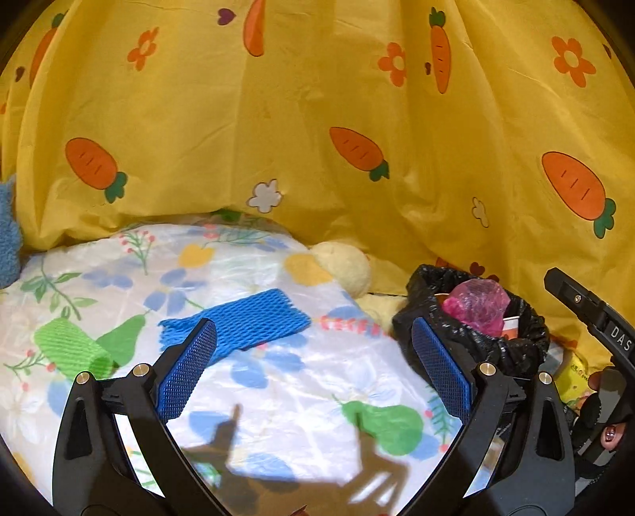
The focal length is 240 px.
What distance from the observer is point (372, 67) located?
33.1cm

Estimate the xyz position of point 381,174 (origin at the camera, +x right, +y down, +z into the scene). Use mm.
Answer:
(155, -178, 521)

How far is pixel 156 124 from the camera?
279mm

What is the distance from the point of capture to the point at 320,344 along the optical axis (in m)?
0.267

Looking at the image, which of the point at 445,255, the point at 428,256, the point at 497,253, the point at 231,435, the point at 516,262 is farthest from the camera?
the point at 428,256

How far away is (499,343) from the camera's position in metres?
0.177

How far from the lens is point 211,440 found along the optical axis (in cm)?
13.9

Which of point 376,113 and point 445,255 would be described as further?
point 445,255

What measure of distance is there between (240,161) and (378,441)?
408 millimetres

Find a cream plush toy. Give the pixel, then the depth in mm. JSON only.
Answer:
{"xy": [345, 266], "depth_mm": 431}

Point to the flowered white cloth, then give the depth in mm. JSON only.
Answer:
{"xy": [277, 397], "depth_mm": 195}

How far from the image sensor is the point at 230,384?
0.195 metres

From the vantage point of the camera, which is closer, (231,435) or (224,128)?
(231,435)

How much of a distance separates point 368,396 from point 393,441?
58 millimetres

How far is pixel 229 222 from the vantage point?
45.7 cm

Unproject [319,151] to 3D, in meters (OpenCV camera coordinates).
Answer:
(0.012, -0.223, 0.503)

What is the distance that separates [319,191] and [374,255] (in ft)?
0.770

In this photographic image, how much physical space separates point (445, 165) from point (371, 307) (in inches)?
12.84

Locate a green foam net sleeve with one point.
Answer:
[71,349]

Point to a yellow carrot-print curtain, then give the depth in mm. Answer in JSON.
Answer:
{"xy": [317, 118], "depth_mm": 460}

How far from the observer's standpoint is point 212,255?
0.372 m

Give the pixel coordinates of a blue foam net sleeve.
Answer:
(237, 324)
